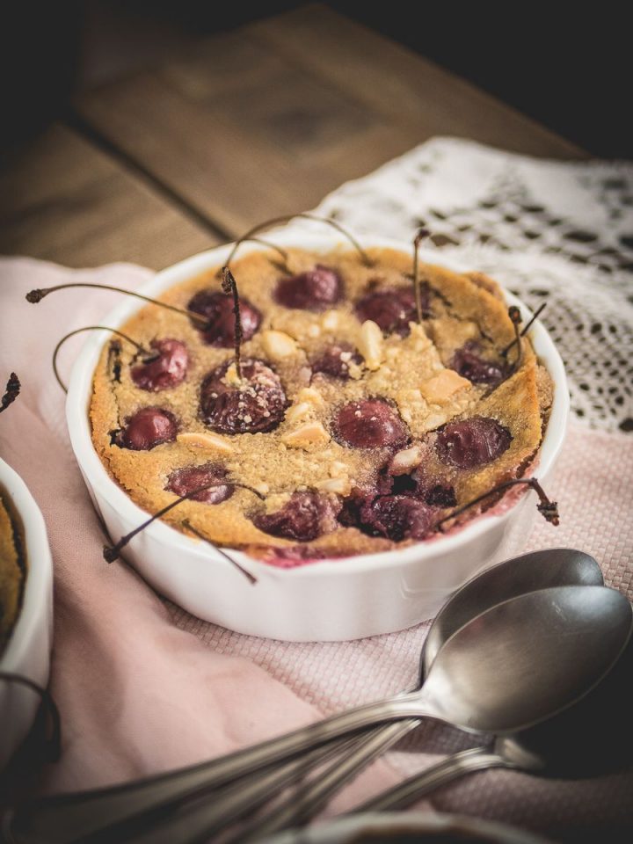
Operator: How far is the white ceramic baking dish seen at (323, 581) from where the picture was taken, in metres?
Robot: 0.302 metres
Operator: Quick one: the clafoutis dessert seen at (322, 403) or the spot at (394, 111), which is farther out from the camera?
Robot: The spot at (394, 111)
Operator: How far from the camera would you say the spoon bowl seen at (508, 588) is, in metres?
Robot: 0.318 metres
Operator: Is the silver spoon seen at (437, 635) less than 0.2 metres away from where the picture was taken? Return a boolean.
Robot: False
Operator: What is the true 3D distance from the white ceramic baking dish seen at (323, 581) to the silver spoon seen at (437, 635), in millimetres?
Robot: 35 millimetres
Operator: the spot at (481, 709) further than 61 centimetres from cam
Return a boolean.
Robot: False
